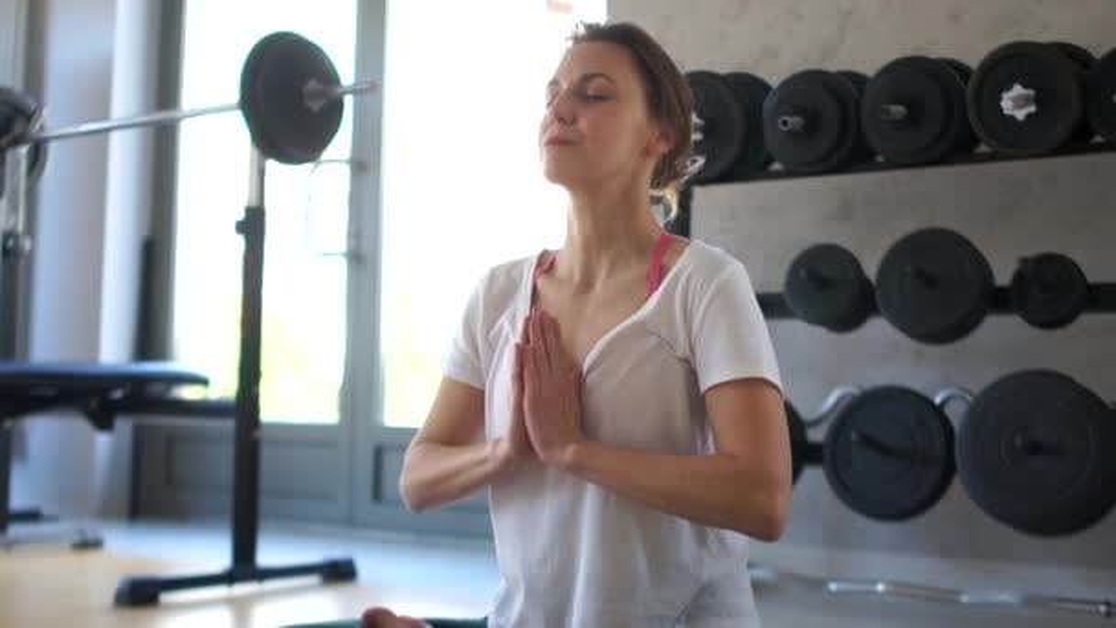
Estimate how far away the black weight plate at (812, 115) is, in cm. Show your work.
Opposite edges: (812, 69), (812, 174)
Physical size ≈ 26.3 cm
Size in the image = 174 - 69 = 105 px
Focal length ≈ 1220 px
Depth = focal length × physical size / size in the image = 1220 × 26.3 / 105 = 305.6 cm
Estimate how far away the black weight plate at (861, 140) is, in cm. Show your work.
Opposite edges: (851, 69), (867, 161)
Physical size ≈ 23.3 cm
Size in the image = √((867 - 851)² + (161 - 69)²) = 93 px
Depth = focal length × physical size / size in the image = 1220 × 23.3 / 93 = 305.7 cm
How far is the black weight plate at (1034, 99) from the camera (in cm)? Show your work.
Opposite edges: (966, 101), (1084, 101)
Physical size ≈ 26.3 cm
Size in the image = 1084 - 966 = 118 px
Depth = focal length × physical size / size in the image = 1220 × 26.3 / 118 = 271.9 cm
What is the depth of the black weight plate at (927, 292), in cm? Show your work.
Opposite edges: (875, 286), (993, 286)
Physical size ≈ 27.4 cm
Size in the image = 993 - 875 = 118 px
Depth = focal length × physical size / size in the image = 1220 × 27.4 / 118 = 283.3 cm
